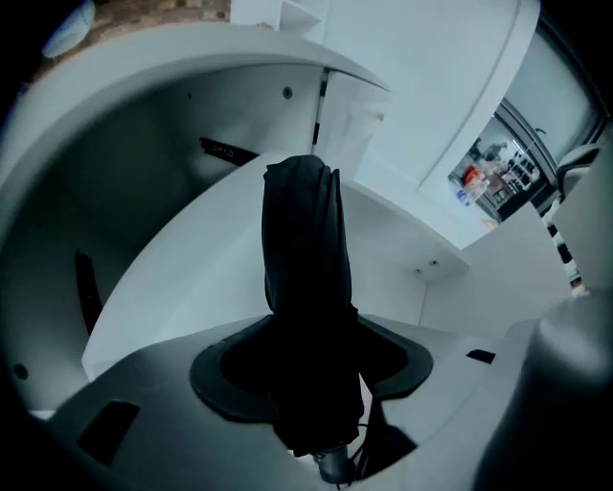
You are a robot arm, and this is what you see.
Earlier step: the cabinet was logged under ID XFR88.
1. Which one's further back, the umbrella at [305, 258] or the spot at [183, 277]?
the spot at [183, 277]
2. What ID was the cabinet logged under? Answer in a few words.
ID XFR88
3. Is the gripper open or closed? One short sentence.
It is closed around a black fabric object.
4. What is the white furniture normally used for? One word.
Storage
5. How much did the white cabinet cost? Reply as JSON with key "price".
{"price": "can't tell from the photo"}
